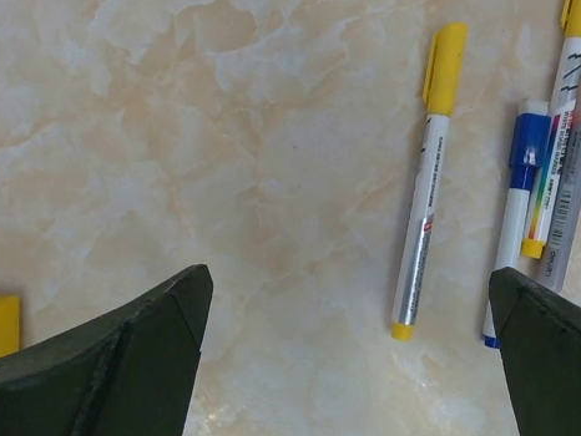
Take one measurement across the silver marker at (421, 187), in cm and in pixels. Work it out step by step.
Physical size: about 14.1 cm
Edge pixels: (394, 338), (452, 22)
Apparent size = sqrt((452 - 394)^2 + (338 - 22)^2) = 321 px
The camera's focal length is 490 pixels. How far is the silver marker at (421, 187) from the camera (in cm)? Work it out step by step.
Depth = focal length * physical size / apparent size = 490 * 14.1 / 321 = 21.5 cm
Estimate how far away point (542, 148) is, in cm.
21.2
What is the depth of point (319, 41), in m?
0.22
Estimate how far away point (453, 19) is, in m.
0.22
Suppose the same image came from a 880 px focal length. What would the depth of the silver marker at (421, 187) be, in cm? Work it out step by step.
Depth = focal length * physical size / apparent size = 880 * 14.1 / 321 = 38.7 cm
